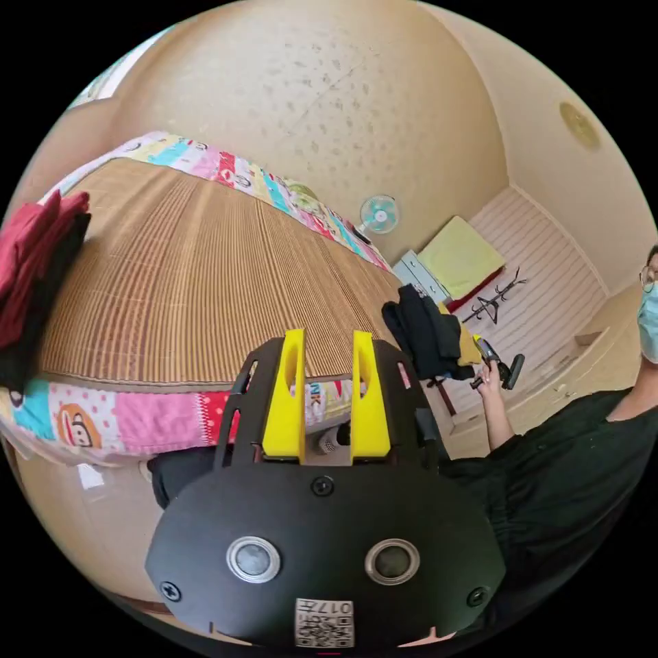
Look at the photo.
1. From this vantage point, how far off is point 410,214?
209.5 cm
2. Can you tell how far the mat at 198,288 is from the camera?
33.2 cm
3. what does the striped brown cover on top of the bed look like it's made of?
it looks like woven bamboo or straw.
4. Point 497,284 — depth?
206.9 cm
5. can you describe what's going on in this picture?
it's a fisheye view of a bedroom, with a big bed running across the left and middle and a black gripper with yellow jaws at the bottom. there are dark and red clothes lying on the bed, and a fan stands near the far wall. on the right, a person in a black top and a light blue face mask is holding a black device.
